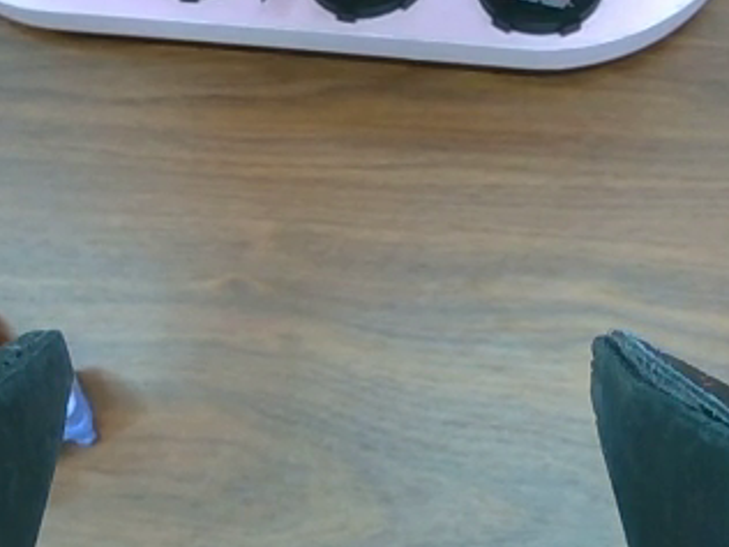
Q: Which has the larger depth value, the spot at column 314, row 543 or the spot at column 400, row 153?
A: The spot at column 400, row 153.
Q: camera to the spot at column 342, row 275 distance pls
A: About 38.3 cm.
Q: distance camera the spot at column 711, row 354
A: About 35.8 cm.
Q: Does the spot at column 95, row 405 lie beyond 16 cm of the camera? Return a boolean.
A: True
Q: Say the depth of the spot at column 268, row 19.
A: About 39.9 cm.
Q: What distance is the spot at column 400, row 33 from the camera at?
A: About 39.0 cm.
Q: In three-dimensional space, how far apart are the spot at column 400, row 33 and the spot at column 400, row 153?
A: About 5.2 cm.
